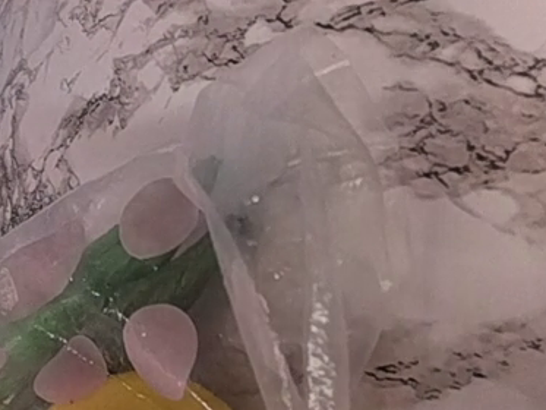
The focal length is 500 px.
> How far does the surface at (305,278) sit from the surface at (68,53)?
about 270 millimetres
> Which has more distance from the camera: the surface at (215,369) or the surface at (289,43)?
the surface at (289,43)
> From where this photo was taken, how far away is the surface at (457,280)?
about 110 millimetres
> Is it the case that the surface at (199,106) lies farther from the camera than the surface at (68,53)?
no
> Please compute the straight-line distance between the surface at (215,369) and the surface at (457,280).
about 70 millimetres
> For this image, determine the depth of the surface at (305,278).
about 128 millimetres
> how far away is the surface at (357,174) from the camera in this shot
about 131 millimetres
